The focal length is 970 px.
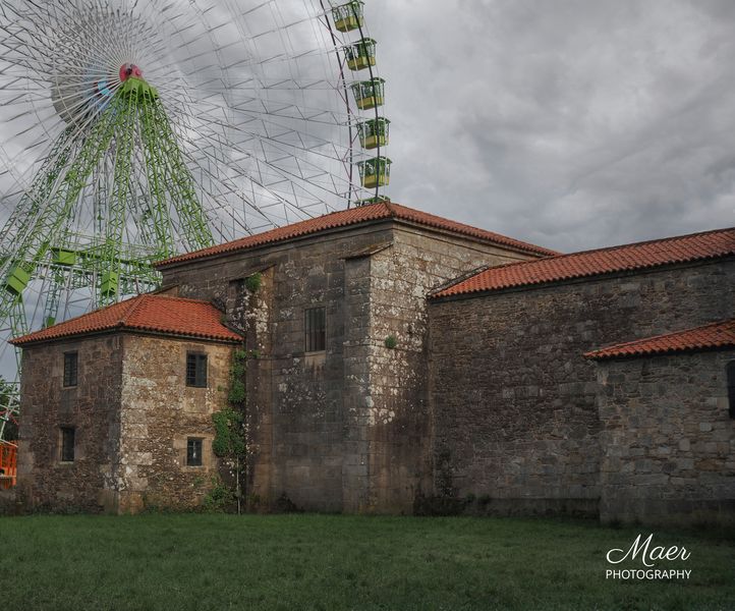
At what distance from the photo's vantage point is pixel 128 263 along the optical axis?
39.2 m

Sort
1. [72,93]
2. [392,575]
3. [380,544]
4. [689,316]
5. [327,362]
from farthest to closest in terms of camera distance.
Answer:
1. [72,93]
2. [327,362]
3. [689,316]
4. [380,544]
5. [392,575]

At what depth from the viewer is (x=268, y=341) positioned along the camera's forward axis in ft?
89.2

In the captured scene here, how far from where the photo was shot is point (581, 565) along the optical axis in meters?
13.9

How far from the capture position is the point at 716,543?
16.1 meters

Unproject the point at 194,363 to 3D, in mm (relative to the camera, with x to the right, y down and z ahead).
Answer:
(-4714, 1571, 26516)

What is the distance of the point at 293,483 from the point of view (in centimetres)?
2597

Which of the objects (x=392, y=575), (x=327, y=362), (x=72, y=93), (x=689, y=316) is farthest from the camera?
(x=72, y=93)

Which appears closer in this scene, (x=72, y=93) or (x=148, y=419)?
(x=148, y=419)

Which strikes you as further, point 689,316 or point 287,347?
point 287,347

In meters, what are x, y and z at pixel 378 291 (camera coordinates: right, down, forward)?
(0.27, -0.35, 24.83)

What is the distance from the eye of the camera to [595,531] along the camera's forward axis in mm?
18141

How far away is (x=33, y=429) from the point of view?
1085 inches

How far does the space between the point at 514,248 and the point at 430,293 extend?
14.0 feet

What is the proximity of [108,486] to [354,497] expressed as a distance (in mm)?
6345

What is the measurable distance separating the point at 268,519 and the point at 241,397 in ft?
17.7

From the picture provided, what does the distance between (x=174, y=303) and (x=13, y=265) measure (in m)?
13.4

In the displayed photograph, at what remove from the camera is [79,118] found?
112ft

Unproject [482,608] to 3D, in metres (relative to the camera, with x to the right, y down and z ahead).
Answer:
(1.31, 3.46, 11.10)

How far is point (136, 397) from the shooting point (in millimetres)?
25188

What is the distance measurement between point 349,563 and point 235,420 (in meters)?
12.8

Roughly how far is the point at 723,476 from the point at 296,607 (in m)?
9.54

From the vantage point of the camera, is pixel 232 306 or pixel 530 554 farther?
pixel 232 306
